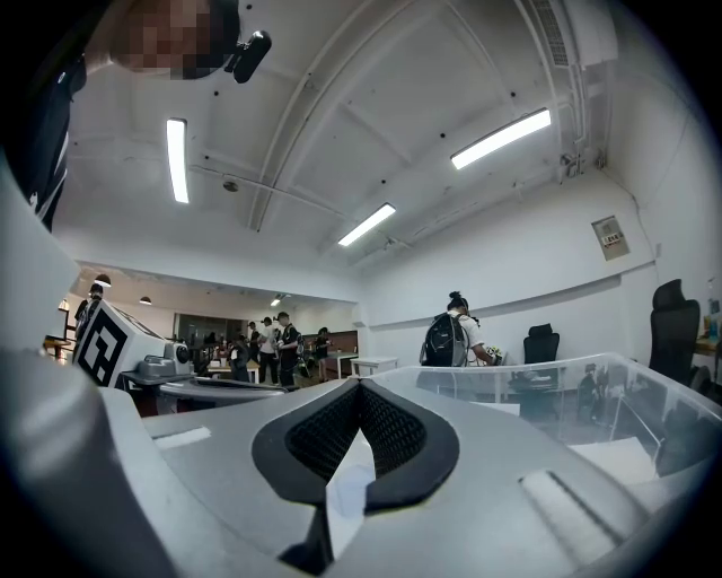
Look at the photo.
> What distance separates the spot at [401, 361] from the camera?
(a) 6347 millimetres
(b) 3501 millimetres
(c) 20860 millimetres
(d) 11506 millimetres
b
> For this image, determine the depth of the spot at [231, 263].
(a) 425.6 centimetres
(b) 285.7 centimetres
b
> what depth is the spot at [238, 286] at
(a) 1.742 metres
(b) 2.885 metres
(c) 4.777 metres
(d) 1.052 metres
b
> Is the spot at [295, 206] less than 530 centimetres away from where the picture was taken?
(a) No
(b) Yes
b
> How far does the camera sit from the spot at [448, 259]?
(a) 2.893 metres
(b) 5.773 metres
a
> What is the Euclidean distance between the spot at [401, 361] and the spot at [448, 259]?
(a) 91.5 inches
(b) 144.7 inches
a
